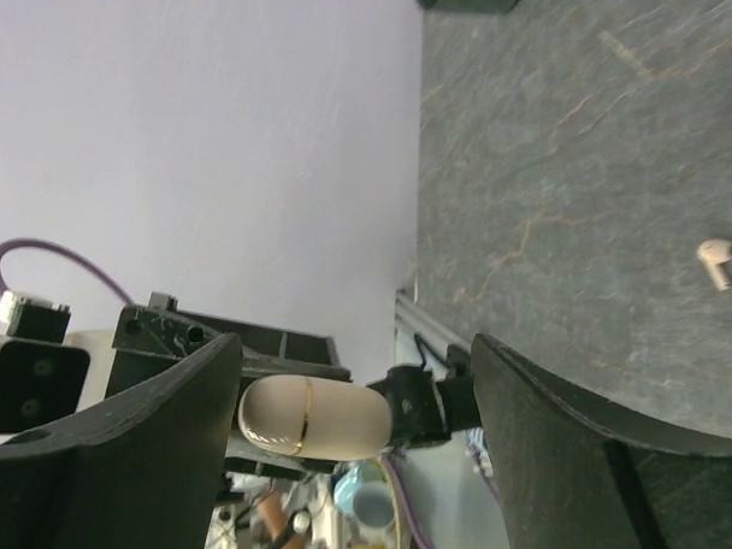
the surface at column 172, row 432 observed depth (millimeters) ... 92
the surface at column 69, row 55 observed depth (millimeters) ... 611
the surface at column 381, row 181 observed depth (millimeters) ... 787
